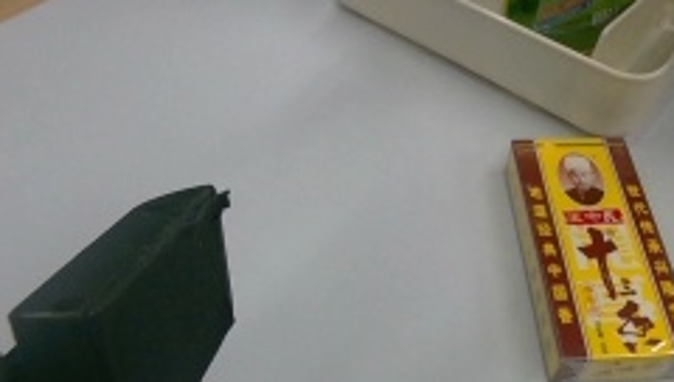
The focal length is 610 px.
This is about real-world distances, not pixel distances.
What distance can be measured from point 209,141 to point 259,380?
0.141 meters

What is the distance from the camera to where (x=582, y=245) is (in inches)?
10.01

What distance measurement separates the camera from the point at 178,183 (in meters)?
0.319

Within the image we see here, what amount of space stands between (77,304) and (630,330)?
21.8 centimetres

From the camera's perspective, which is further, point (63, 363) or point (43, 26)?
point (43, 26)

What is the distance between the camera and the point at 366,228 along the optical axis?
0.970 feet

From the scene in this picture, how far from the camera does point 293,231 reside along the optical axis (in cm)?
29.7

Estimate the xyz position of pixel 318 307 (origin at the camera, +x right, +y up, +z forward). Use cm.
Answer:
(-0.7, -5.2, 26.9)

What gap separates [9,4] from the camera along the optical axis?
1.457 feet

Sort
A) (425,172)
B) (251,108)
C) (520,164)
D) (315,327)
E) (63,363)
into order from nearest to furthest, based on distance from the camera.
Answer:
(63,363), (315,327), (520,164), (425,172), (251,108)

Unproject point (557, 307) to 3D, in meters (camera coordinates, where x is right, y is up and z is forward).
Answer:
(0.090, -0.047, 0.236)

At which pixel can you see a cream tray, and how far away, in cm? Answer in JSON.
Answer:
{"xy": [560, 54], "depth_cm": 30.1}

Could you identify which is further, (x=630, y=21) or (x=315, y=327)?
(x=630, y=21)

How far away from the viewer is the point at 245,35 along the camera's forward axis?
0.398 m

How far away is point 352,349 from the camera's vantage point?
254 mm

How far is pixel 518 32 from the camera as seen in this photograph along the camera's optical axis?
1.021 ft

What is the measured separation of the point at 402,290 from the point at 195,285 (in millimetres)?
192

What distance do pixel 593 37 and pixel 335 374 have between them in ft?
0.793
